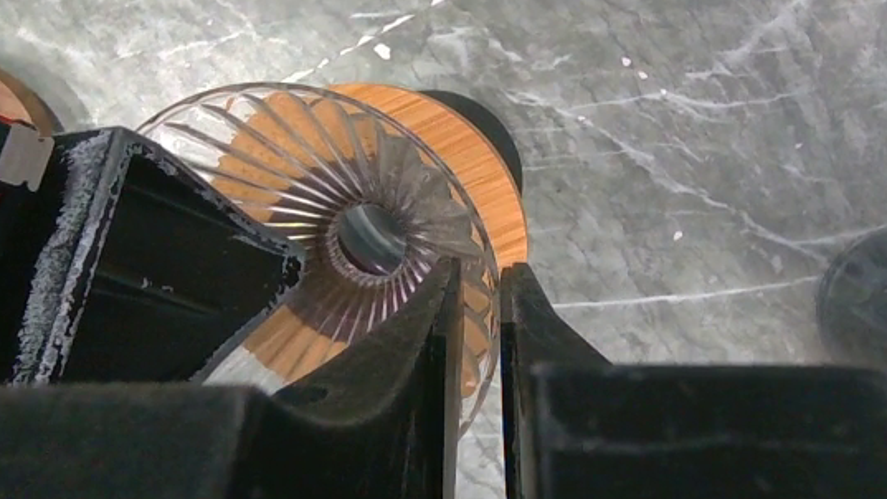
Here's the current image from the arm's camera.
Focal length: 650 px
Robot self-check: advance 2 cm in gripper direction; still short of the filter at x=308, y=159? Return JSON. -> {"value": true}
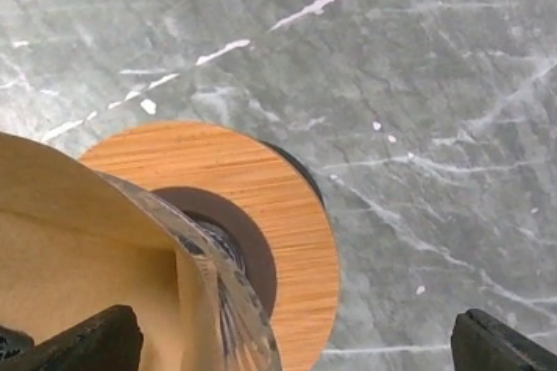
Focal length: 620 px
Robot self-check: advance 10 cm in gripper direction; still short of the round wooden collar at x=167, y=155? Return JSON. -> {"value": false}
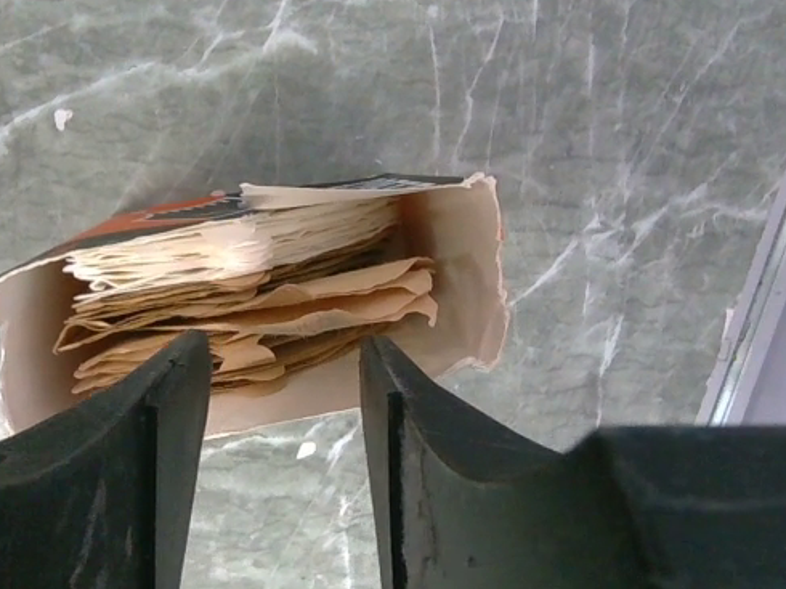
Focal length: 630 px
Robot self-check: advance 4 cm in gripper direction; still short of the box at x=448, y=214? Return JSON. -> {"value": true}
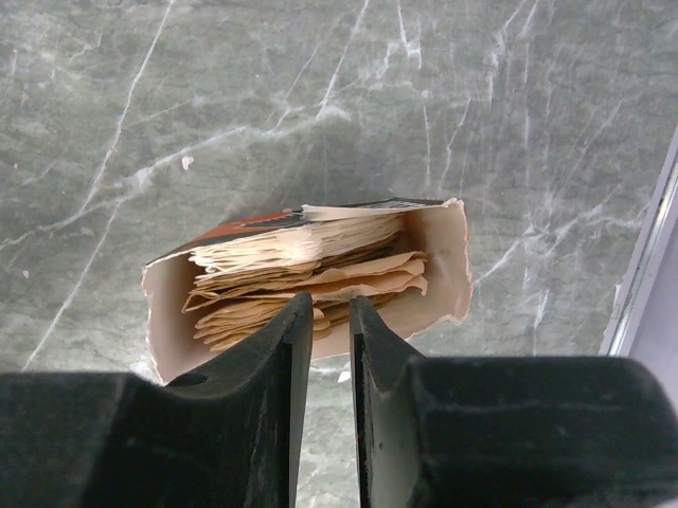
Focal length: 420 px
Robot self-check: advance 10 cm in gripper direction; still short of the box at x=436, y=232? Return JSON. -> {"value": false}
